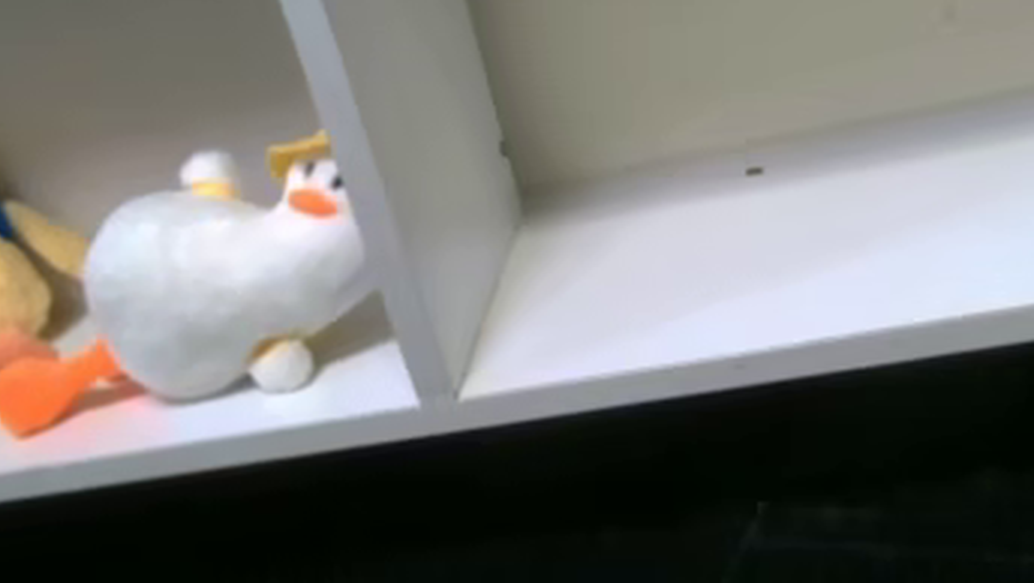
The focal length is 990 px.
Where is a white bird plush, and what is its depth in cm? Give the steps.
Position in the image: (220, 274)
Opposite edges: (155, 196), (188, 398)
Apparent size = √((188 − 155)² + (398 − 196)²) = 205 px
Physical size ≈ 7.4 cm
Depth = focal length × physical size / apparent size = 990 × 7.4 / 205 = 35.7 cm
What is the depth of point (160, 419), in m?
0.360
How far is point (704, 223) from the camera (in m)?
0.408
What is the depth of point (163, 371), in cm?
35.8
